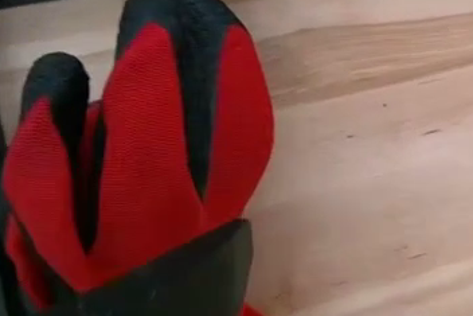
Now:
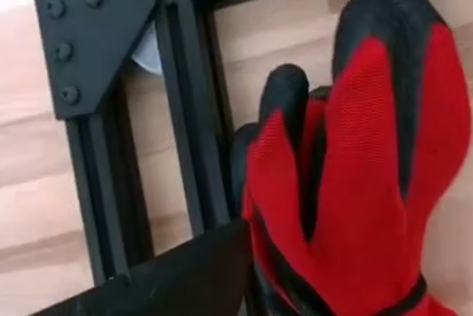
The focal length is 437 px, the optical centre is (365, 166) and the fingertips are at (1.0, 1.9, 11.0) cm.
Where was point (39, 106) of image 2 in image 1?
out of view
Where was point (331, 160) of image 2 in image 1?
[109, 152]
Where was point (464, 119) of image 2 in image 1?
[266, 118]
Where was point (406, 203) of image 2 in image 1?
[203, 201]
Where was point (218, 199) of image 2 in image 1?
out of view
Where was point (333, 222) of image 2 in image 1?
[118, 225]
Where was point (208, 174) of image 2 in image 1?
out of view
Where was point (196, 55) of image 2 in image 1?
out of view
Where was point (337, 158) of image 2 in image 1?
[117, 147]
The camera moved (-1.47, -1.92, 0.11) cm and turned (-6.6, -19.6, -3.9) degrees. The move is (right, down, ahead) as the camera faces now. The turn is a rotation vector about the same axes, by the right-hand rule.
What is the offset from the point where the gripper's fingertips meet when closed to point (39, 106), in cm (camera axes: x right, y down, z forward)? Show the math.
In image 1: out of view, so can't triangulate
Depth ~ 22.5 cm
Right of the camera ~ -17.0 cm
Down from the camera ~ -3.1 cm
Offset = (right, down, depth) - fingertips = (-17.0, -3.1, 22.5) - (1.0, 1.9, 11.0) = (-18.0, -5.0, 11.5) cm
Between the fingers? no
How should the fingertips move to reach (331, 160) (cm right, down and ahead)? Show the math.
In image 1: (109, 152)
Lens distortion: small
Without the rotation = (109, 152) rotated by (6.6, 19.6, 3.9) degrees = (283, 95)
Parallax in y = 95 - 160 = -65 px
Pixels from centre = 95 - 166 = -71 px
Depth = (focal length * move down - pixels from centre * move ahead) / parallax = (437 * (-1.92) - (-71) * 0.11) / (-65) = (-839.04 - (-7.81)) / (-65) = -831.23 / (-65) = 12.8 cm
Right of the camera = (x - centre x) * depth / focal length = (331 - 365) * 12.8 / 437 = -1.0 cm
Down from the camera = (y - centre y) * depth / focal length = (160 - 166) * 12.8 / 437 = -0.2 cm
Offset = (right, down, depth) - fingertips = (-1.0, -0.2, 12.8) - (1.0, 1.9, 11.0) = (-2.0, -2.1, 1.8) cm
Between the fingers? no
